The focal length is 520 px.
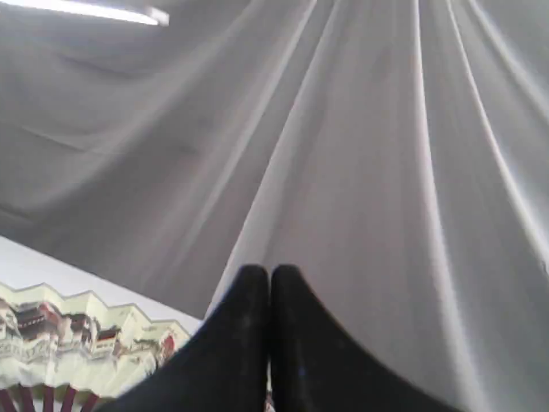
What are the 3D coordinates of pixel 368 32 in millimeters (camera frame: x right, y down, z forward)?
(253, -466, 1378)

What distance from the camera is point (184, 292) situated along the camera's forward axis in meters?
1.42

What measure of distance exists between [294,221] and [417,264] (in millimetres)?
336

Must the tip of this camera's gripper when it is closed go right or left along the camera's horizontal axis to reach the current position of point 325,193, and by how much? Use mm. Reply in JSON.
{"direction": "right", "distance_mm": 138}

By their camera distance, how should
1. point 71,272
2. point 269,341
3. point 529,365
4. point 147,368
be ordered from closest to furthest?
point 269,341, point 147,368, point 71,272, point 529,365

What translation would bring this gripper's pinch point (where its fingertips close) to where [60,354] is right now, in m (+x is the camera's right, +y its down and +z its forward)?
(-0.210, 0.124, 0.399)

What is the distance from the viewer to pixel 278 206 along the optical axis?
4.612ft

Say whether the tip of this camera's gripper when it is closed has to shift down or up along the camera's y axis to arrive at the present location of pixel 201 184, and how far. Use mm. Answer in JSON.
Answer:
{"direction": "up", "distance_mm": 82}

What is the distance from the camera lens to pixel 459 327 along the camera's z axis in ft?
4.43

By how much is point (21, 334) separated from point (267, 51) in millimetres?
1038

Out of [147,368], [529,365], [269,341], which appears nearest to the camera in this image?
[269,341]

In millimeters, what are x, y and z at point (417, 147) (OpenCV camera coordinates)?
(373, -152, 1354)

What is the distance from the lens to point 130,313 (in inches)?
25.87

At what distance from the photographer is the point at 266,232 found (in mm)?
1411

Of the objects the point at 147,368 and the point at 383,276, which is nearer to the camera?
the point at 147,368

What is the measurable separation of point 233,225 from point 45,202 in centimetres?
54.6

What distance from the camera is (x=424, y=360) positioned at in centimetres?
136.6

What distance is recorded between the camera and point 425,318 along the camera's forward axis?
1357 mm

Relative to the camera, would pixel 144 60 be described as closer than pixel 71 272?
No

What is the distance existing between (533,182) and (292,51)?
706 millimetres

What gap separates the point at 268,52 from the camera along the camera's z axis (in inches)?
54.38

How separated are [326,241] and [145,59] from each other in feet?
2.32

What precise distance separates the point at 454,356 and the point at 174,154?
89.9cm

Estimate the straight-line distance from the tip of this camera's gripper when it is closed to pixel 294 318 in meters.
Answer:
0.03

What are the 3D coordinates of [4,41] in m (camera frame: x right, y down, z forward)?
(-0.787, -0.480, 1.485)

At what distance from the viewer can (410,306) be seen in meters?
1.36

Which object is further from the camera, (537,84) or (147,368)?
(537,84)
